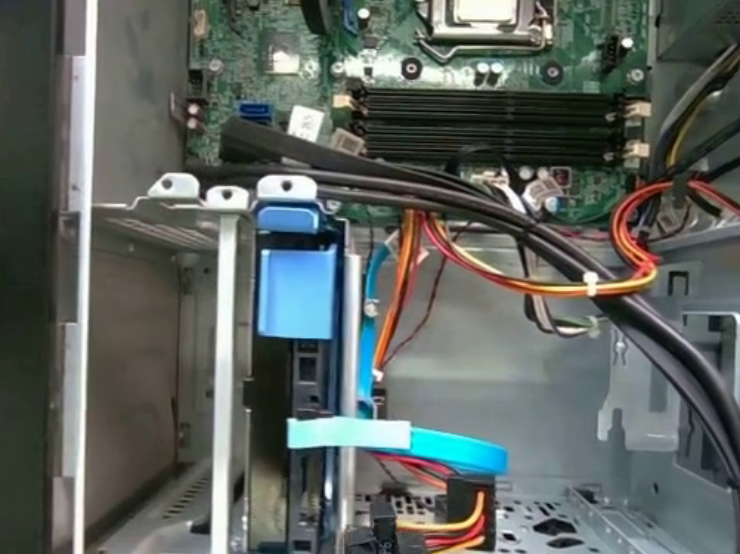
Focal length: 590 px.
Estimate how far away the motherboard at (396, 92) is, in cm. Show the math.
Actual span: about 24.4 cm
Edge pixels: (188, 92), (646, 92)
Span in pixels = 646 - 188 = 458 px
Distance = focal length * actual span / span in pixels = 590 * 24.4 / 458 = 31.4 cm
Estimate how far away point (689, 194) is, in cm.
28.8
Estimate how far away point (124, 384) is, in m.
0.248
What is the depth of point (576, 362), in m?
0.328
